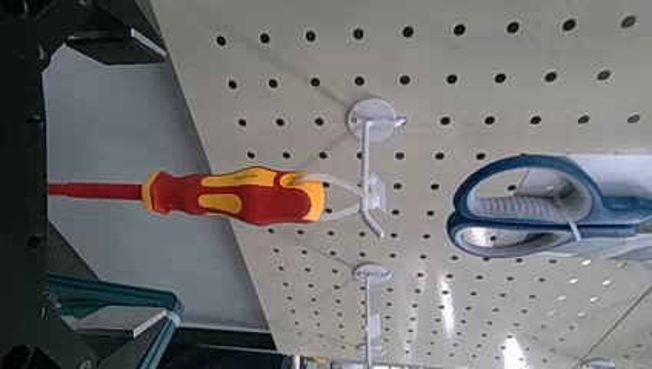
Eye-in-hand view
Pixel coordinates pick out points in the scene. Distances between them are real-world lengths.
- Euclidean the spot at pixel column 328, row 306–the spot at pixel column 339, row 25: 30.9 cm
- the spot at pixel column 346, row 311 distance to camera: 39.7 cm
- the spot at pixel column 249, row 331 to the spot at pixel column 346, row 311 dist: 21.2 cm
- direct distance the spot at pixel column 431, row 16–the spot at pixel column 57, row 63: 28.6 cm
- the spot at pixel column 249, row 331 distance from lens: 52.8 cm
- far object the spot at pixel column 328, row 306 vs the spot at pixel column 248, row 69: The spot at pixel column 328, row 306
